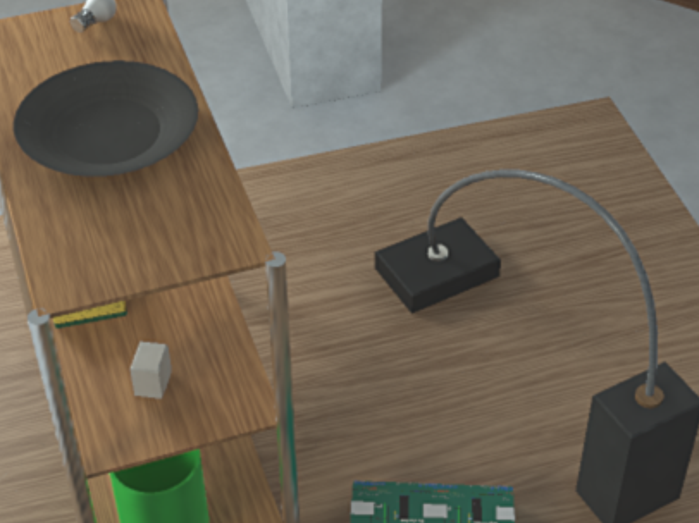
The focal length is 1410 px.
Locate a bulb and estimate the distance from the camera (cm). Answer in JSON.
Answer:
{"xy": [93, 11], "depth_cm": 130.2}

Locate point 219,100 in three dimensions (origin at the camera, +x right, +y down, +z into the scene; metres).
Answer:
(-0.265, -0.328, 2.868)

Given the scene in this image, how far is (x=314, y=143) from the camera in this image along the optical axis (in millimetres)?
2769

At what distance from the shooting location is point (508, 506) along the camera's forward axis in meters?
1.389

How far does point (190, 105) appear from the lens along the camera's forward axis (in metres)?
1.204

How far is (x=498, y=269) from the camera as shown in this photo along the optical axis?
1.640 m

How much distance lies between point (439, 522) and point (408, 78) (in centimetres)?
166.7

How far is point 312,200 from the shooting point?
5.746ft

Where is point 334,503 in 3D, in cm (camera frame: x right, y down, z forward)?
(-1.5, 24.5, 142.6)

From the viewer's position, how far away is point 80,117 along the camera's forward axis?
1217 millimetres

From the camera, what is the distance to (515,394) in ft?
5.007

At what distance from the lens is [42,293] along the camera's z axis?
1.073m

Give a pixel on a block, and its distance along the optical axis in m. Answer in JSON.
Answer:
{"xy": [150, 370], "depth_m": 1.233}
